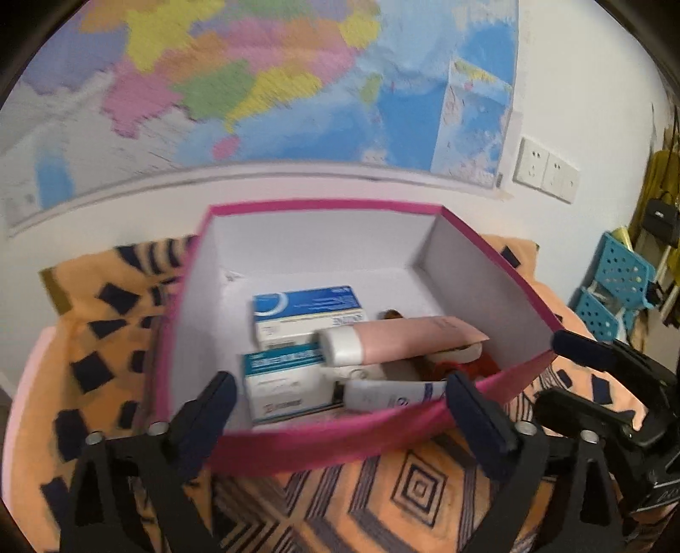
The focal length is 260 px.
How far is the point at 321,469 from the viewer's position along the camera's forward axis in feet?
0.558

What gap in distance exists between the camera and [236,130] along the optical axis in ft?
0.785

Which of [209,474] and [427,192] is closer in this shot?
[209,474]

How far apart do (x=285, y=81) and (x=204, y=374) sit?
0.310 metres

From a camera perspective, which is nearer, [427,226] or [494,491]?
[494,491]

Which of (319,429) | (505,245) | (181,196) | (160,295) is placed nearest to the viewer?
(319,429)

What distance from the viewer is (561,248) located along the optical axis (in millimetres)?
494

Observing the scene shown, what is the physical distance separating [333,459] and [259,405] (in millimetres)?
72

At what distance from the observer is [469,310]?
292mm

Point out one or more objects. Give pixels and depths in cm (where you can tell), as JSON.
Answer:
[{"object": "pink tube", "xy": [400, 343], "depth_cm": 21.8}, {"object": "pink-rimmed open box", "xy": [366, 438], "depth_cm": 13.1}, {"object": "blue label", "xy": [318, 302], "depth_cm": 26.5}, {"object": "blue perforated rack", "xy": [612, 289]}]

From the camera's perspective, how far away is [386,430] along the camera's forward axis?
12.8cm

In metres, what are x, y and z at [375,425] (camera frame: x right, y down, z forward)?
(0.016, 0.061, 0.116)

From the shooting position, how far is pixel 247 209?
0.261 m

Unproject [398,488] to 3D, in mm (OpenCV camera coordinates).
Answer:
(44, 145, 161)

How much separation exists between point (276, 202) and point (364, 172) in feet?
0.409

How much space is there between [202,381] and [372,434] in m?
0.126

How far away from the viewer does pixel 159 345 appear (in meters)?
0.236

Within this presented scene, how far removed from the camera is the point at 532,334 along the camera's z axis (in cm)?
19.9
